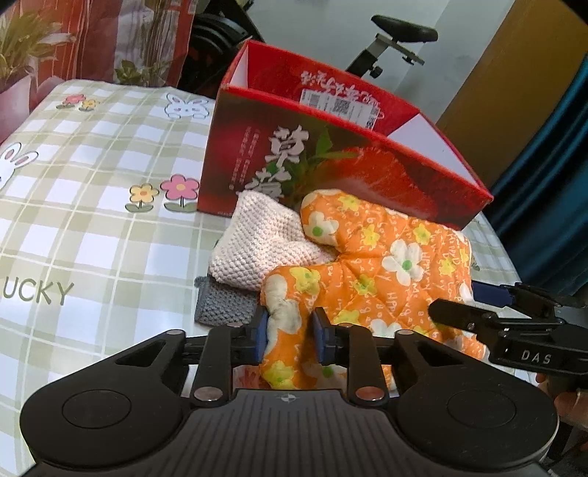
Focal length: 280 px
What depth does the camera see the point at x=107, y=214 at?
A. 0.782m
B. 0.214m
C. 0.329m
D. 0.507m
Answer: B
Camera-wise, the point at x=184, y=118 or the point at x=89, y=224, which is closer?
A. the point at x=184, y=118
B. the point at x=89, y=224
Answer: B
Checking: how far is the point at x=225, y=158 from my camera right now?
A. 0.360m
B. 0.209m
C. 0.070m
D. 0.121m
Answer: B
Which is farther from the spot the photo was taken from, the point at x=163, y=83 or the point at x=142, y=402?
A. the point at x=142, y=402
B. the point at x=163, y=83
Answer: B
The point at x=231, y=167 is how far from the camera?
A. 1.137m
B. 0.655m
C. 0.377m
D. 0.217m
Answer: D
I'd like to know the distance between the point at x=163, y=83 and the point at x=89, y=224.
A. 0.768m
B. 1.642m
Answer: A
